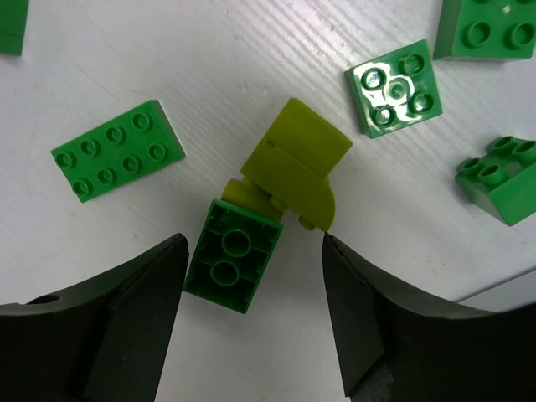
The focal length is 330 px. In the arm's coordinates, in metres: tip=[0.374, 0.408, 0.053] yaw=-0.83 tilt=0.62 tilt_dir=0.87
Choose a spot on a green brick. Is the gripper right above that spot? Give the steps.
Green brick: pixel (394, 90)
Spot straight below the gripper: (254, 242)
Gap right in the image ≈ 0.057 m
Gap up in the image ≈ 0.066 m
Image right, in the arm's axes = (cos(yaw), sin(yaw)) = (cos(-0.83), sin(-0.83)) = (0.675, -0.738)
Image up, in the arm's axes = (-sin(yaw), cos(yaw)) = (0.738, 0.675)
Move = gap right × image right + gap up × image up = 0.057 × (0.675, -0.738) + 0.066 × (0.738, 0.675) = (0.087, 0.002) m
Goal = tip + move = (0.374, 0.408) + (0.087, 0.002) = (0.461, 0.410) m
Length of the move = √(0.087² + 0.002²) = 0.087 m
Lined up (within 0.02 m)? 0.087 ≥ 0.02, so no
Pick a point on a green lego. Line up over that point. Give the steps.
Green lego: pixel (136, 142)
Spot straight below the gripper: (254, 242)
Gap right in the image ≈ -0.062 m
Gap up in the image ≈ 0.042 m
Image right, in the arm's axes = (cos(yaw), sin(yaw)) = (cos(-0.83), sin(-0.83)) = (0.675, -0.738)
Image up, in the arm's axes = (-sin(yaw), cos(yaw)) = (0.738, 0.675)
Move = gap right × image right + gap up × image up = -0.062 × (0.675, -0.738) + 0.042 × (0.738, 0.675) = (-0.011, 0.074) m
Goal = tip + move = (0.374, 0.408) + (-0.011, 0.074) = (0.363, 0.482) m
Length of the move = √((-0.011)² + 0.074²) = 0.075 m
Lined up before moving (within 0.02 m)? 0.075 ≥ 0.02, so no
